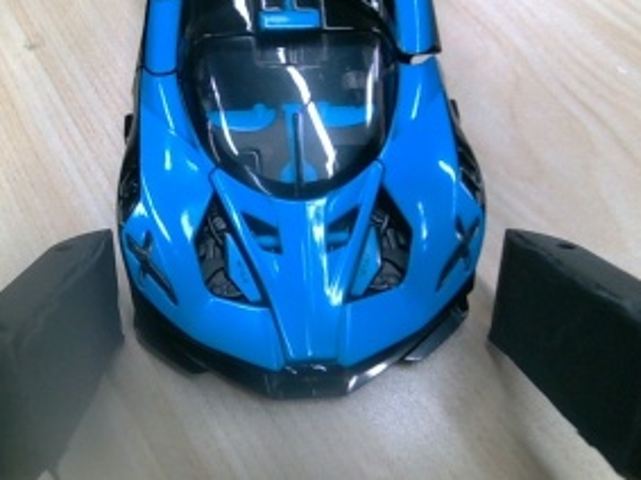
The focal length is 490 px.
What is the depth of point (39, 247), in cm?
11.1
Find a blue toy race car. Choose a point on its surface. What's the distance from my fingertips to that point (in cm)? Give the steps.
Where the fingertips would meet: at (300, 257), depth: about 11.2 cm
Blue toy race car: at (304, 209), depth: about 7.8 cm
Ahead = object depth - fingertip depth = 7.8 - 11.2 = -3.4 cm
Right of the fingertips: about -0.2 cm
Down from the fingertips: about -1.0 cm
Total distance = sqrt(ahead^2 + right^2 + down^2) = sqrt((-3.4)^2 + (-0.2)^2 + (-1.0)^2) = 3.5 cm
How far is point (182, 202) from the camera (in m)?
0.080
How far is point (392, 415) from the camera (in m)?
0.095
